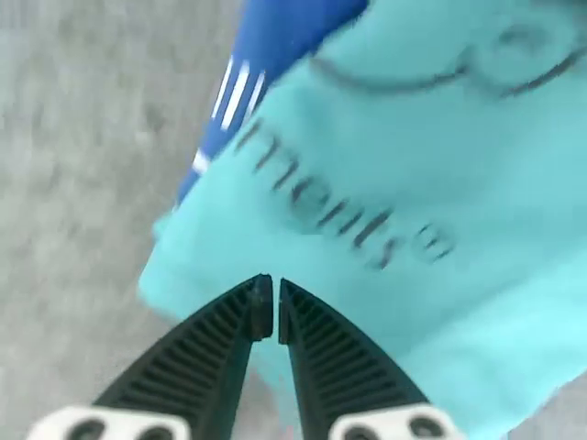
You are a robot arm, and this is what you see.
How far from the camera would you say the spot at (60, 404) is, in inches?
10 in
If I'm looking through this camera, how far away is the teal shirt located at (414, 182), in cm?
15 cm
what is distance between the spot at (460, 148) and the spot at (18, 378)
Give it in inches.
10 in
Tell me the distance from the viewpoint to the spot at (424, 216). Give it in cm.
16 cm
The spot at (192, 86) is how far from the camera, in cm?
19 cm
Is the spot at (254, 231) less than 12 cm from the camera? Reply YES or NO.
NO
